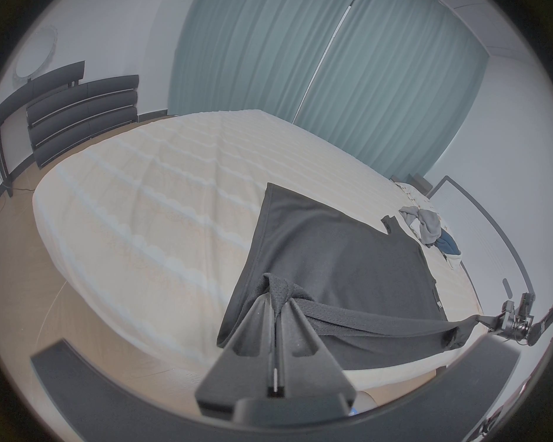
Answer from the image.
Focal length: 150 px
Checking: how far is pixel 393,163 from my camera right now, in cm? Looks like 144.3 centimetres.
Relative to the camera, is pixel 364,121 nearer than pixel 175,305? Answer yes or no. no
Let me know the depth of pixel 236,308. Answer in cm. 14.8 centimetres, roughly.
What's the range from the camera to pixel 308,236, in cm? The depth is 25.8 centimetres.
